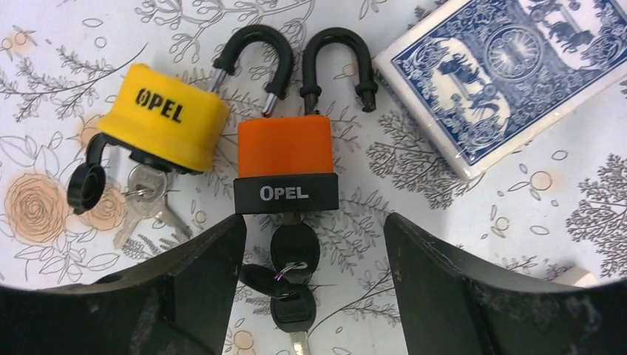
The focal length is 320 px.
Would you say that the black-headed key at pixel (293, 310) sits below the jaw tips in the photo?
Yes.
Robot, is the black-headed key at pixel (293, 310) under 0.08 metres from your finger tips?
yes
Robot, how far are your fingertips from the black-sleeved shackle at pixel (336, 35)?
Approximately 0.086 metres.
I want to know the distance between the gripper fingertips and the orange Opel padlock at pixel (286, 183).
0.025 metres in a straight line.
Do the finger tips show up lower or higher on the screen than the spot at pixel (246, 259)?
In the image, the finger tips appear higher than the spot at pixel (246, 259).
